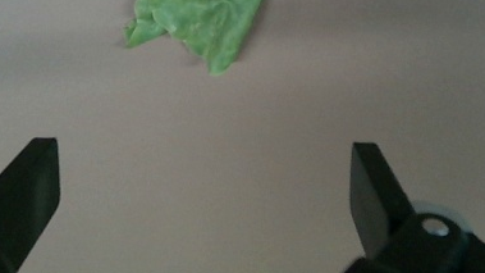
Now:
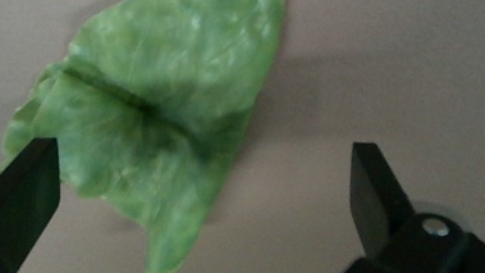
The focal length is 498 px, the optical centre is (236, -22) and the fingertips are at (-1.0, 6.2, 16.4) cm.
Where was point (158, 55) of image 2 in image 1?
out of view
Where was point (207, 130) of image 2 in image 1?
out of view
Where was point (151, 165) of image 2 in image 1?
[211, 20]
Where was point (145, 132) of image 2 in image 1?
[208, 2]
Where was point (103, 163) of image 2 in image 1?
[185, 19]
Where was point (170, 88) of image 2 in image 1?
out of view
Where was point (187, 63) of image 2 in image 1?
out of view
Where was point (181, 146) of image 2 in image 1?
[227, 7]
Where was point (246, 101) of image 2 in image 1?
out of view
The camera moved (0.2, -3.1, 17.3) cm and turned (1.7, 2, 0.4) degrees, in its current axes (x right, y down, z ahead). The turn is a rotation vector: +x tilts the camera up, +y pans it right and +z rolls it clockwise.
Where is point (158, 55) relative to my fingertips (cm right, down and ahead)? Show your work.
In image 1: out of view, so can't triangulate
Estimated depth: about 18.4 cm
Right of the camera = (x - centre x) * depth / focal length = (158 - 236) * 18.4 / 498 = -2.9 cm
Down from the camera = (y - centre y) * depth / focal length = (55 - (-22)) * 18.4 / 498 = 2.8 cm
From the fingertips = (right, down, depth) - fingertips = (-2.9, 2.8, 18.4) - (-1.0, 6.2, 16.4) = (-1.9, -3.4, 2.0) cm
Would the fingertips close on that exact spot? no
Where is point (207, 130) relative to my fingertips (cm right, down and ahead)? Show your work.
In image 1: out of view, so can't triangulate
Estimated depth: about 18.5 cm
Right of the camera = (x - centre x) * depth / focal length = (207 - 236) * 18.5 / 498 = -1.1 cm
Down from the camera = (y - centre y) * depth / focal length = (130 - (-22)) * 18.5 / 498 = 5.6 cm
From the fingertips = (right, down, depth) - fingertips = (-1.1, 5.6, 18.5) - (-1.0, 6.2, 16.4) = (-0.1, -0.6, 2.1) cm
Would the fingertips close on that exact spot? no
